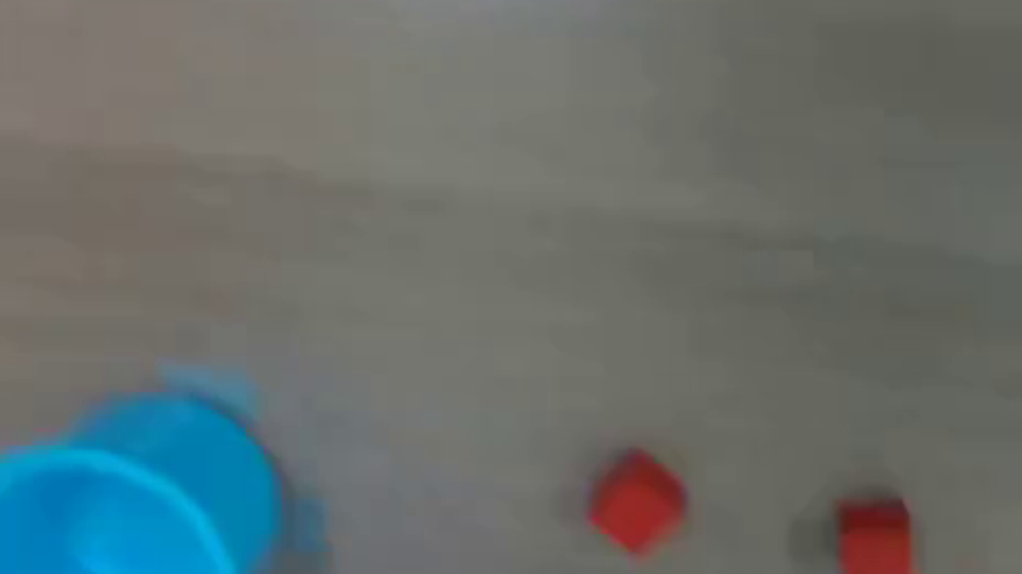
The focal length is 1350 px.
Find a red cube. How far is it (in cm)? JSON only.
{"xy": [641, 499], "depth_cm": 48.3}
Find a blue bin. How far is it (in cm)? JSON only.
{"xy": [138, 526], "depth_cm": 51.1}
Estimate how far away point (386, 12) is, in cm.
45.6
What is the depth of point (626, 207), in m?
0.48
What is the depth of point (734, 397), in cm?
49.8
